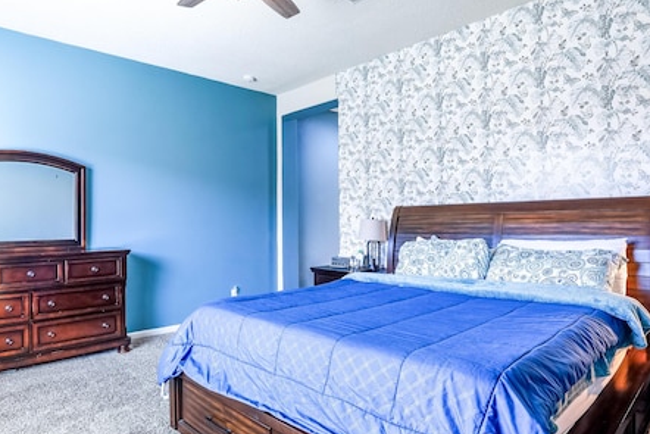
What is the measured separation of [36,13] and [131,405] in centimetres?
315

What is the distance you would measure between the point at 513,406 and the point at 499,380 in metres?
0.08

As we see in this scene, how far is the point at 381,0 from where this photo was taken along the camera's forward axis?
3366 mm

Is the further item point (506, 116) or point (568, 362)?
point (506, 116)

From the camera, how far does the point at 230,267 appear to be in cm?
533

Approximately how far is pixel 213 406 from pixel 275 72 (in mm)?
3808

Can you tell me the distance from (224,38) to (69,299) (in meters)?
2.69

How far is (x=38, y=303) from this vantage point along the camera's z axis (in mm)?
3535

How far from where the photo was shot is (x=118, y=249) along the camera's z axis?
4.25 m

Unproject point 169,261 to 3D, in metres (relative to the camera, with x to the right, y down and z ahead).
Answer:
(-1.74, 0.50, 4.78)

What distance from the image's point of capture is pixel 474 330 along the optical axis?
5.90 feet

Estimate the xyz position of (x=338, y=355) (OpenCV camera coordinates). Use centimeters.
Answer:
(5, 52, 159)

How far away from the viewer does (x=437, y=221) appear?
3839 millimetres

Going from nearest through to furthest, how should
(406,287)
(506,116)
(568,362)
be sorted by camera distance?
(568,362) → (406,287) → (506,116)

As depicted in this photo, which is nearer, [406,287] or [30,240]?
[406,287]

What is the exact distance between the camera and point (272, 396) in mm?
1787

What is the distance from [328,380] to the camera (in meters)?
1.59

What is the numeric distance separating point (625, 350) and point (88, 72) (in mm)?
4879

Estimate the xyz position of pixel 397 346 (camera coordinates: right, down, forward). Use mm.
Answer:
(265, 473, 1548)

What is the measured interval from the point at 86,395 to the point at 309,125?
446 centimetres

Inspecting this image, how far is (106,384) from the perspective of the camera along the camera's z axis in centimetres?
314

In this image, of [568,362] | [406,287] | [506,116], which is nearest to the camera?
[568,362]
